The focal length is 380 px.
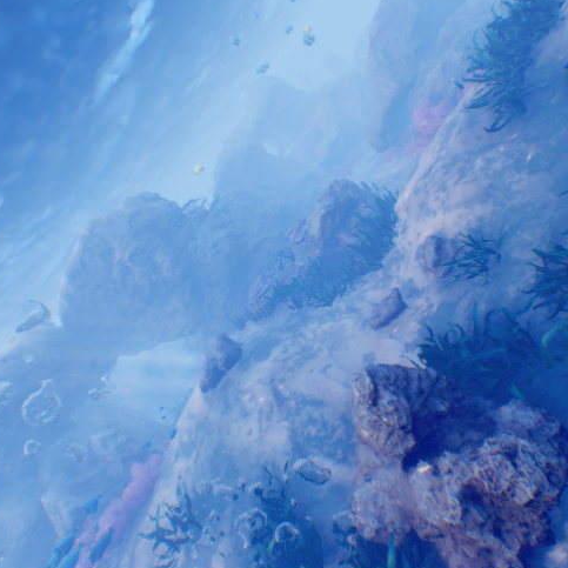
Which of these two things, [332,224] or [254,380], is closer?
[254,380]

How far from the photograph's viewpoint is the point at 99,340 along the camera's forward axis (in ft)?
61.9

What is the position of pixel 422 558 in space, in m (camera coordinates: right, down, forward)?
(2.06, 4.03, 5.89)

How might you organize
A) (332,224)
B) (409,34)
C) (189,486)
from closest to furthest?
(189,486), (332,224), (409,34)

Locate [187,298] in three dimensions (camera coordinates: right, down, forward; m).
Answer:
(-4.75, 0.63, 18.71)

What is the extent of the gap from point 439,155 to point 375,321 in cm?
496

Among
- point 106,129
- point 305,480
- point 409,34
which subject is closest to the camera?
point 305,480

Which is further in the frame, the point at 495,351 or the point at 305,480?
the point at 305,480

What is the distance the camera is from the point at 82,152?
1879 centimetres

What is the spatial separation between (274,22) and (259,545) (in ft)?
140

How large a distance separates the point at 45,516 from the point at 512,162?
1835 cm

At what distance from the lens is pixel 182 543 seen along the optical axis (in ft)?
31.6

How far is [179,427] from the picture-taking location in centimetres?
1354

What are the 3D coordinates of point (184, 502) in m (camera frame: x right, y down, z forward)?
(-2.61, 5.68, 10.33)

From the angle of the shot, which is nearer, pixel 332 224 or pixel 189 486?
pixel 189 486

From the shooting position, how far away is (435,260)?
9274 mm

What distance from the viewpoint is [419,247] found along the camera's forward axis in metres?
10.4

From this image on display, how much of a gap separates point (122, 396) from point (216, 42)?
80.6ft

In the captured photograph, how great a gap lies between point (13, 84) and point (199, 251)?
9.85m

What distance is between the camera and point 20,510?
45.3 feet

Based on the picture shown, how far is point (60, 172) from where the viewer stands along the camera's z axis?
1820 centimetres

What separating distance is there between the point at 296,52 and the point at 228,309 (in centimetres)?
7414

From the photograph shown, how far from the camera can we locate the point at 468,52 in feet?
46.0
